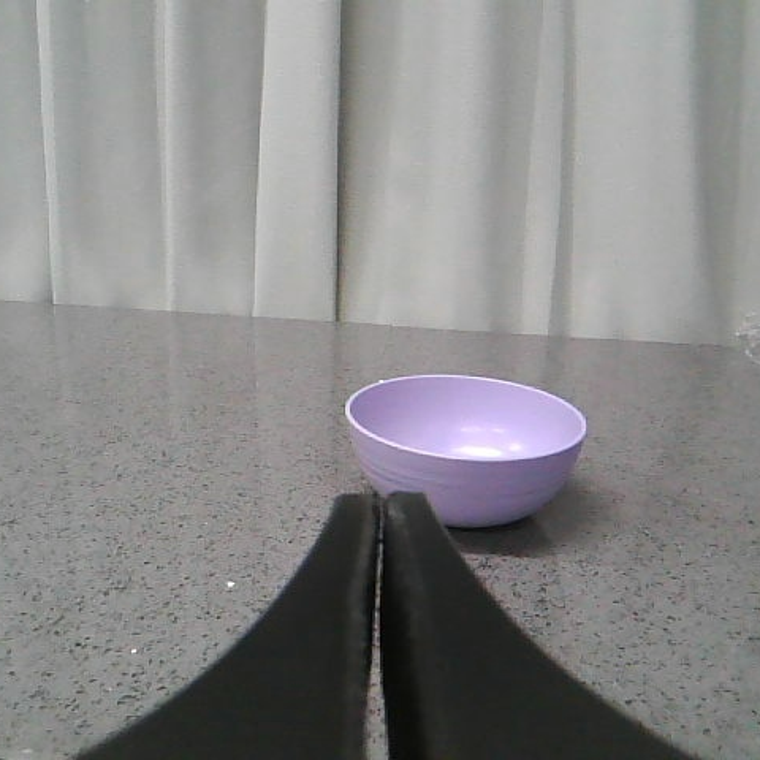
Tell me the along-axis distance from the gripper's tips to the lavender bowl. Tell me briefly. Around 334 millimetres forward.
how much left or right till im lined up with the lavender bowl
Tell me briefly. Roughly 65 millimetres to the right for the lavender bowl.
